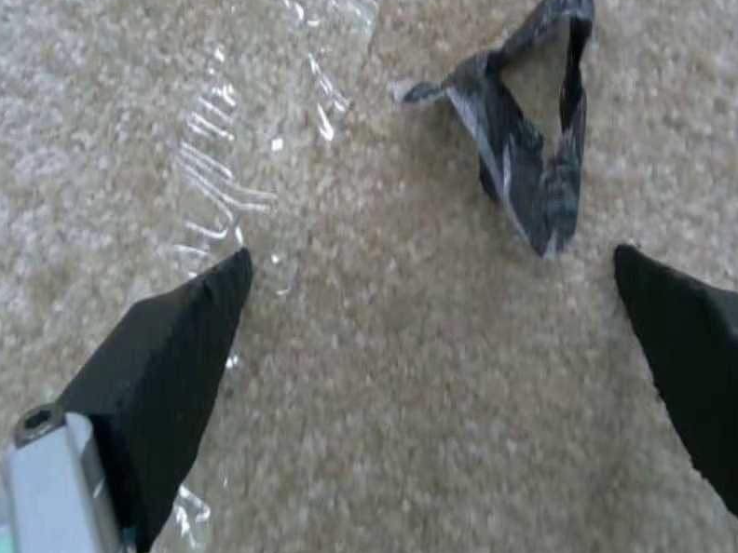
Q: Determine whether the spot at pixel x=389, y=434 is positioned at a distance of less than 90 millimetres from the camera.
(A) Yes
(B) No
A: B
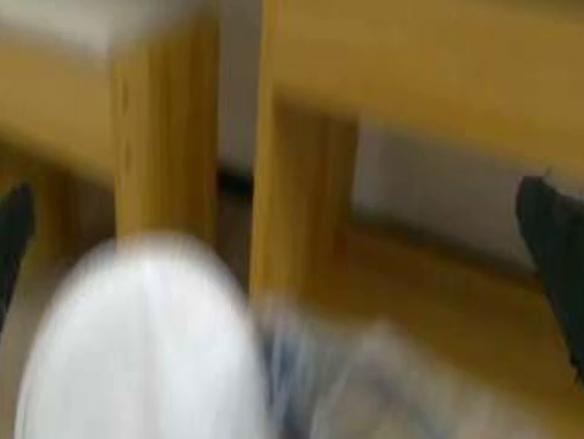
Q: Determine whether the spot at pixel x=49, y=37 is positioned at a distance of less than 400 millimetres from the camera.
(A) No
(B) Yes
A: A
